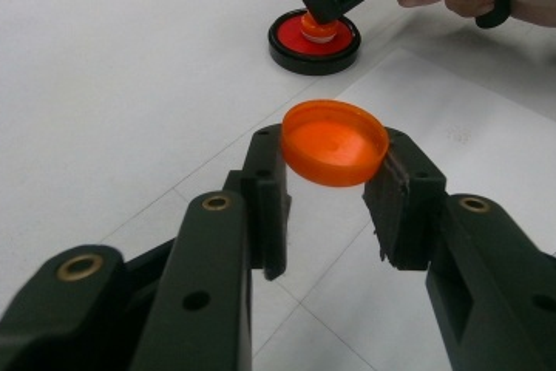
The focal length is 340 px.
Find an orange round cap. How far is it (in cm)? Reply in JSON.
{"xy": [334, 136], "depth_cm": 10.8}
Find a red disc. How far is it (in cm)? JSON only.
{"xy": [291, 37], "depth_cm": 24.6}
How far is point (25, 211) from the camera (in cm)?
17.0
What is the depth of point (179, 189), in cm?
18.2
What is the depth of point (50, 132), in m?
0.202
